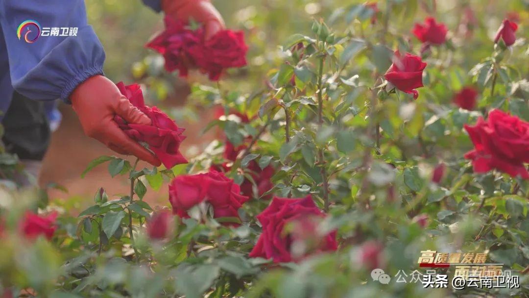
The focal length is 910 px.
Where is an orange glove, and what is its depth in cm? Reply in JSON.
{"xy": [103, 114], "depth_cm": 135.9}
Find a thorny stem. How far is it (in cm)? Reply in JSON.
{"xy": [320, 125], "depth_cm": 137.7}
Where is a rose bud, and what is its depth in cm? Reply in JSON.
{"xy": [406, 73], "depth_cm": 132.2}
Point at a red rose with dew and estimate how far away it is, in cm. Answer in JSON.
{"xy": [291, 230], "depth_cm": 112.8}
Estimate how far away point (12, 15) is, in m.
1.448
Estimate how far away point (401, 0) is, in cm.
115.4
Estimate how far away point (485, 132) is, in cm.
118.2
